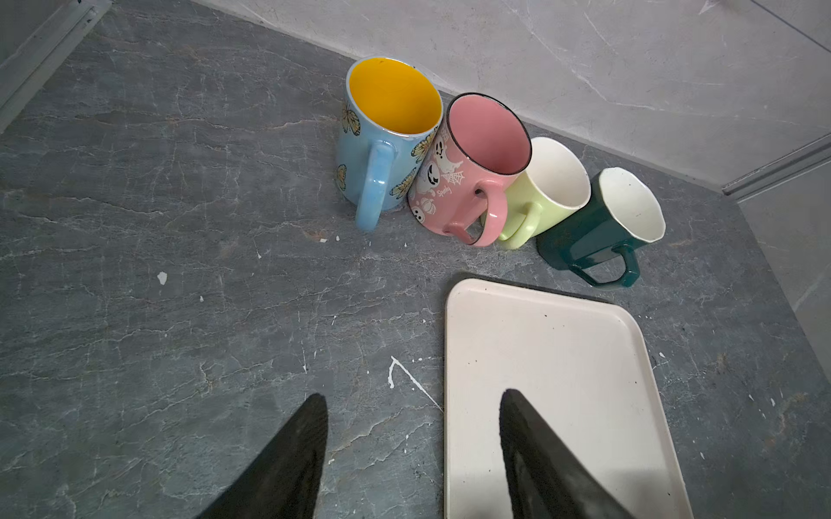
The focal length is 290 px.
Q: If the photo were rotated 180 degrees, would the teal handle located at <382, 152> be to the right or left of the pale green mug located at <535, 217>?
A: right
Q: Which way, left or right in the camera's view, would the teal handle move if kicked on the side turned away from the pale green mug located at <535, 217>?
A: right
